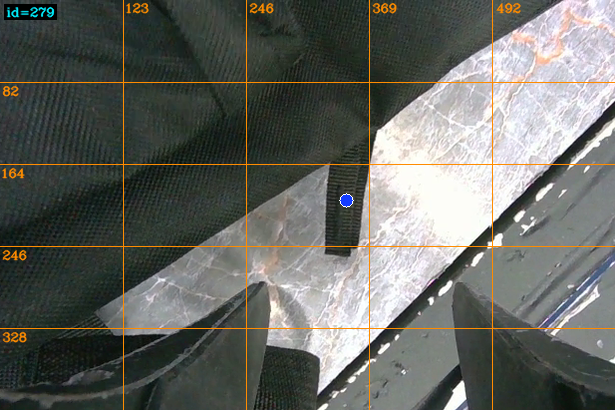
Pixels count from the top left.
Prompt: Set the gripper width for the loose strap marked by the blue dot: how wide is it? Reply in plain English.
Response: I'd put it at 1.6 centimeters.

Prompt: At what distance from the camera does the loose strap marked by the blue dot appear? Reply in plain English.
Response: Somewhere near 17.9 centimeters.

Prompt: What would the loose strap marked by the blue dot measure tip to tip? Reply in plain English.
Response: 4.8 centimeters end to end.

